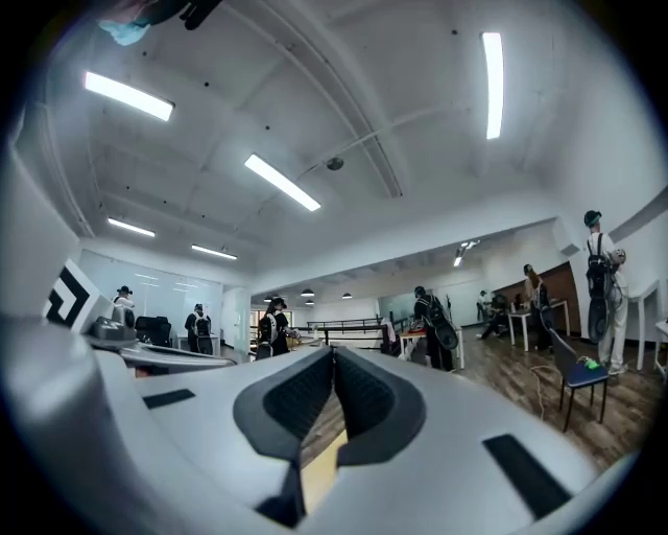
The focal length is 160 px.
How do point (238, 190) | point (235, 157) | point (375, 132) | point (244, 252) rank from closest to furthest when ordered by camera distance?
point (375, 132)
point (235, 157)
point (238, 190)
point (244, 252)

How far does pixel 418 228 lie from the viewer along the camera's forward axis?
2627 mm

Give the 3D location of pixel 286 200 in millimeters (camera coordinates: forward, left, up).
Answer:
(3223, 1123, 1519)

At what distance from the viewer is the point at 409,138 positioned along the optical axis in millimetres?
1836

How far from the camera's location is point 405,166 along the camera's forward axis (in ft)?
7.622

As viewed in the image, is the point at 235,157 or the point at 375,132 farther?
the point at 235,157

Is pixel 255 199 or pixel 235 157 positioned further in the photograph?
pixel 255 199

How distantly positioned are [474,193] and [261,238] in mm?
5495

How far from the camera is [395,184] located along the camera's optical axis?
2.620 metres

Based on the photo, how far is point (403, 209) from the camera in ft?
9.345

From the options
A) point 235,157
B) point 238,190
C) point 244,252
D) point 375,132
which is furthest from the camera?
point 244,252

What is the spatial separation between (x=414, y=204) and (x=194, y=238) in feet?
19.370

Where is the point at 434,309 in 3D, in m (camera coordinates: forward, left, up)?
(2.418, -1.679, -0.707)

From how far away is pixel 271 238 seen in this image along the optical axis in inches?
189.48

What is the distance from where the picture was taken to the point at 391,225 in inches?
115.12

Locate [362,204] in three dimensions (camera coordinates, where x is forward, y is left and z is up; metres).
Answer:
(3.384, -0.573, 1.461)

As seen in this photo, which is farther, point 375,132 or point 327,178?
point 327,178

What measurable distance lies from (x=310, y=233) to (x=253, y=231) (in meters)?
1.818

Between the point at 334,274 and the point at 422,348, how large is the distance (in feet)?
11.415

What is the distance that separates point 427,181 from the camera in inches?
103.46

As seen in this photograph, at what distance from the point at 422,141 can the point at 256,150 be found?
8.641 ft

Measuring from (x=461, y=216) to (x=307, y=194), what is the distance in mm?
2557

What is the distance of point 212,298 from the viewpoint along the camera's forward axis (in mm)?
4029
